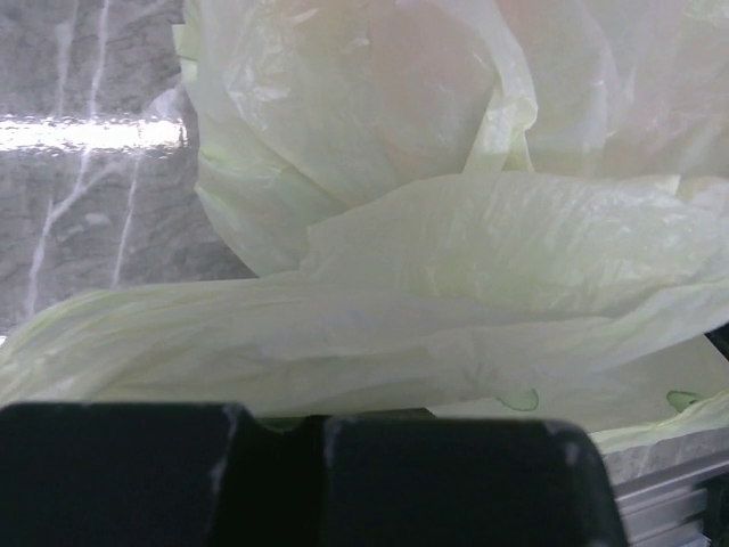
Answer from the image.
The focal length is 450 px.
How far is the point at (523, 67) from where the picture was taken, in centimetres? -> 30.8 cm
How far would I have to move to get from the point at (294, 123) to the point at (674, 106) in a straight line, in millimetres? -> 304 mm
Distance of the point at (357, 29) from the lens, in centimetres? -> 28.7 cm
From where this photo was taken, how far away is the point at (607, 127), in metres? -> 0.345 m
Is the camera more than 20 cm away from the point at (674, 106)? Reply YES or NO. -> YES
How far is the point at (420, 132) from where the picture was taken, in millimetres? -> 307 mm
